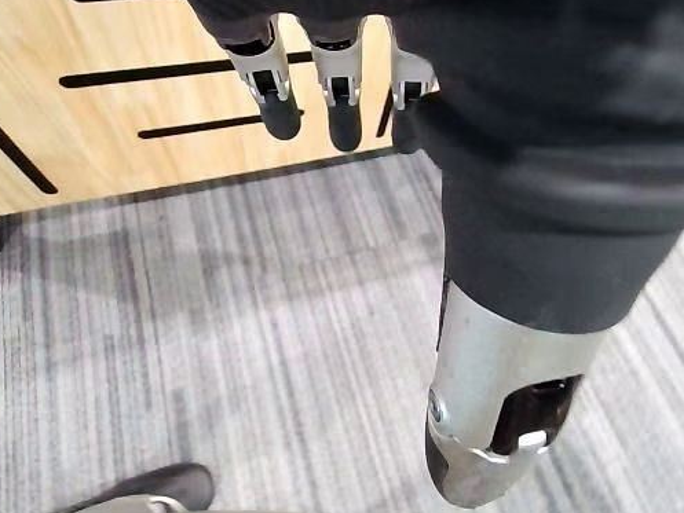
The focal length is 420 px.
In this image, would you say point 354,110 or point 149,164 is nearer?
point 354,110

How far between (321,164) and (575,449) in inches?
22.36

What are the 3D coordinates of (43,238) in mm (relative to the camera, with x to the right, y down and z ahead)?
(-402, -25, 617)

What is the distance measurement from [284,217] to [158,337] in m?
0.235

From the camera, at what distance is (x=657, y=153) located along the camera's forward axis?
5.4cm

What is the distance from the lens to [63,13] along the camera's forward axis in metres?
0.328

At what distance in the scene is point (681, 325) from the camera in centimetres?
63.0

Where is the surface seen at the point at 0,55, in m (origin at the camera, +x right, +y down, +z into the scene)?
(-0.261, -0.155, 0.348)

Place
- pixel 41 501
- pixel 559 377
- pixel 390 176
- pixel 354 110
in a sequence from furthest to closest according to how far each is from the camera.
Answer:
pixel 390 176
pixel 41 501
pixel 354 110
pixel 559 377

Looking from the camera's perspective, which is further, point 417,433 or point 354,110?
point 417,433

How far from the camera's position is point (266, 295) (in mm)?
606

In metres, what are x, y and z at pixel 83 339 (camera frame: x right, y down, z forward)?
(-0.323, 0.104, 0.570)

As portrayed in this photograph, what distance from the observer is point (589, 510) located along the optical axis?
51.7 centimetres

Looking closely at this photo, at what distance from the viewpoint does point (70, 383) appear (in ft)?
1.801

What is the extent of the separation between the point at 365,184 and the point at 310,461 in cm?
41.4

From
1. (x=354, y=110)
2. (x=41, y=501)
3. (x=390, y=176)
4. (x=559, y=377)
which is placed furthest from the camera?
(x=390, y=176)

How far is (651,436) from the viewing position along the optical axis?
1.817ft

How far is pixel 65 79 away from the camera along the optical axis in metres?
0.380

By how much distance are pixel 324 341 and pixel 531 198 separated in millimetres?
541

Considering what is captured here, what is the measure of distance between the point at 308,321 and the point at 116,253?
0.923 ft

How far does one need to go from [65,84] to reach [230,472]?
0.435m

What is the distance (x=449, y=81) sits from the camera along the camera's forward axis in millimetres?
63

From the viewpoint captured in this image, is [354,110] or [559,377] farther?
[354,110]
